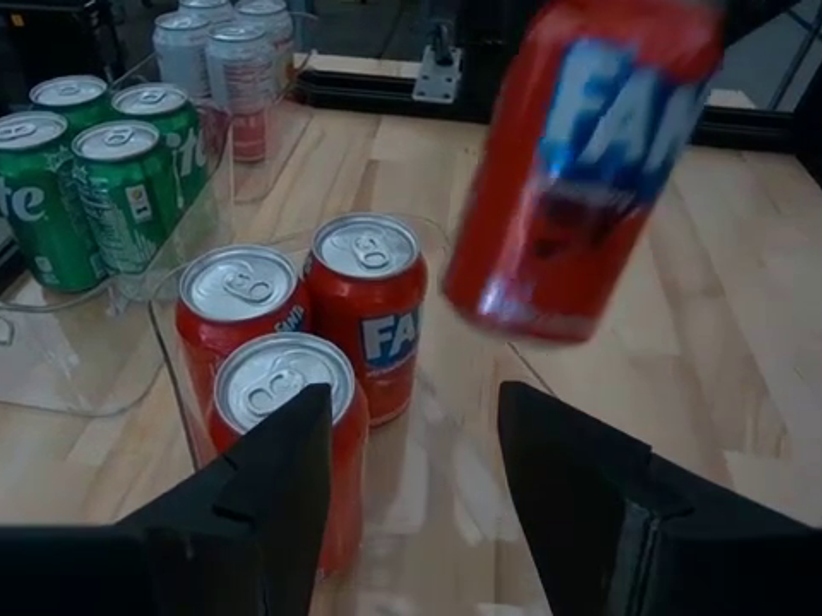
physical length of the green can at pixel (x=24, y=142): 130 mm
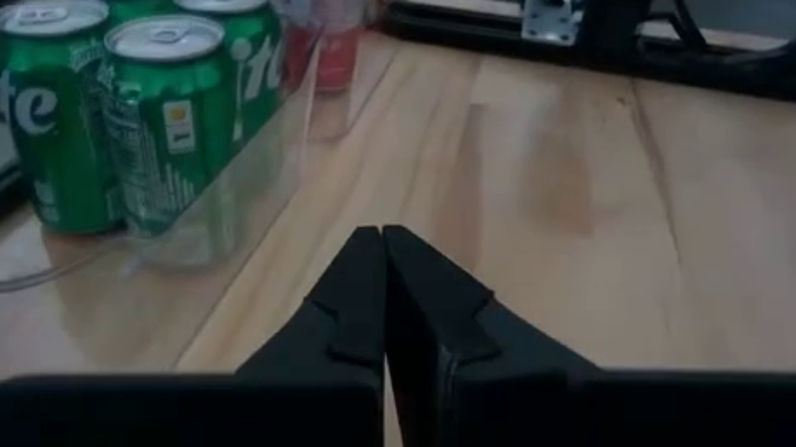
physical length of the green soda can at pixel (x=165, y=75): 125 mm
